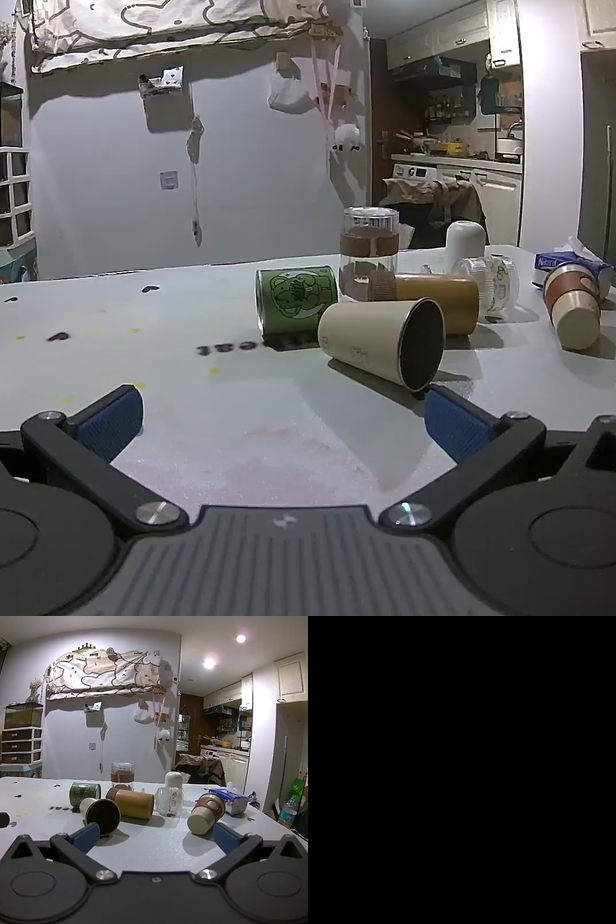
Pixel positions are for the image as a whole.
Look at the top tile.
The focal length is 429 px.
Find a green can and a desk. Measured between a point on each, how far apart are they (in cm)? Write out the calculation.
Green can: at (297, 299), depth ~ 45.2 cm
Desk: at (170, 330), depth ~ 50.4 cm
Difference across the image ~ 15.6 cm
Depth difference = 50.4 - 45.2 = 5.2 cm
Distance = sqrt(difference across the image**2 + depth difference**2) = sqrt(15.6**2 + 5.2**2) = 16.4 cm
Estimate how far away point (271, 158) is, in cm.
132.0
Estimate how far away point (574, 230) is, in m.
1.62
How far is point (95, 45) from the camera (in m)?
1.05
